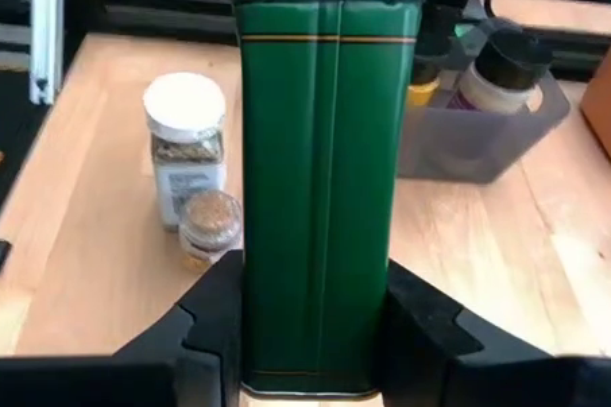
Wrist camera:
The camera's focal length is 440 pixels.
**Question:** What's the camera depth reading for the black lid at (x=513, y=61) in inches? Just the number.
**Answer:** 11.5

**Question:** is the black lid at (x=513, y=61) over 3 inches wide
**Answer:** nope

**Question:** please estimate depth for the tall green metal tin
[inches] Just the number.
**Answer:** 2.6

